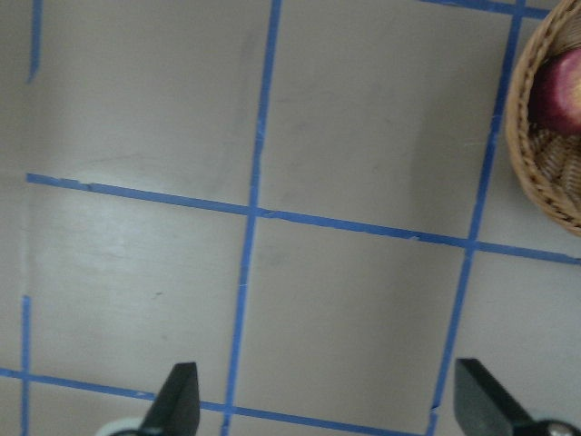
Prompt: To point the jaws dead-on at the apple at pixel (556,93), how much should they move horizontally and vertically in the end effector's frame (millimetres)?
Response: 228 mm right / 149 mm up

Prompt: Project the fingertip-to-apple at pixel (556,93) vector onto the approach axis: how long is it (millimetres)?
Response: 245 mm

